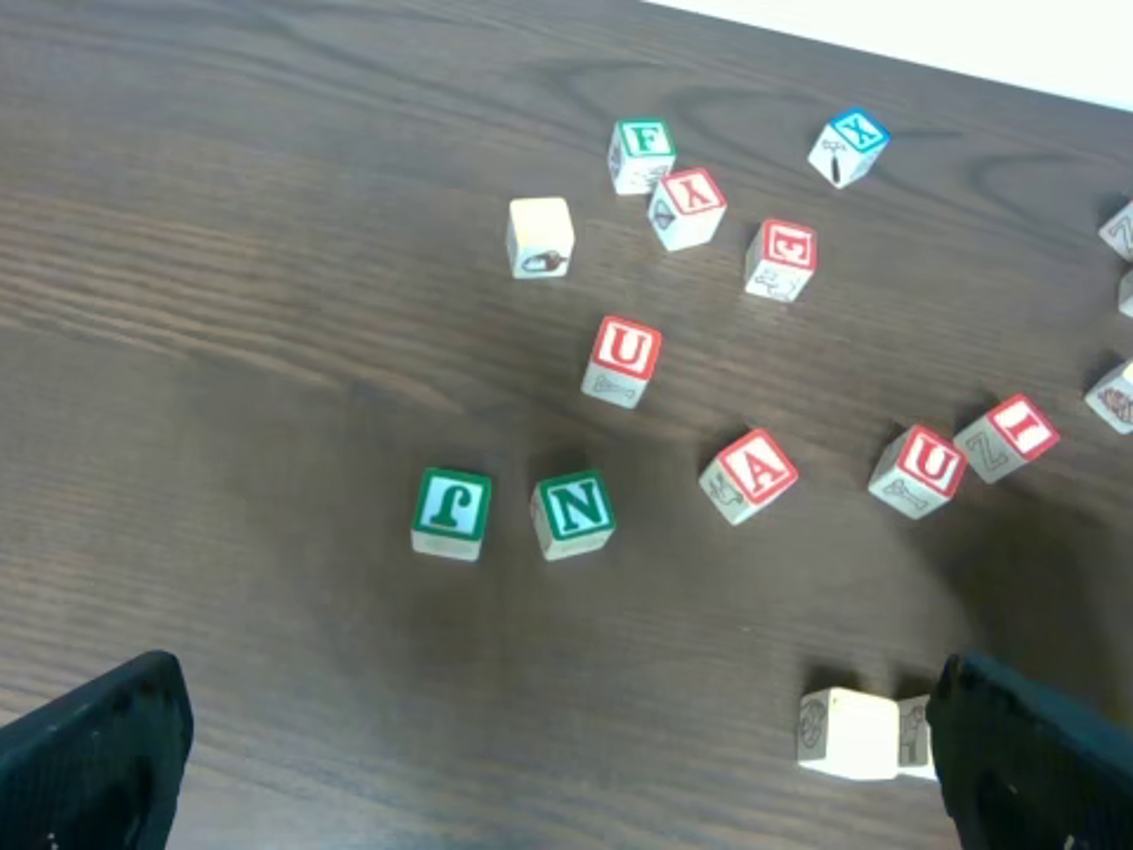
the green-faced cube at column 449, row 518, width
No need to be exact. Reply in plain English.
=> 0.03 meters, roughly.
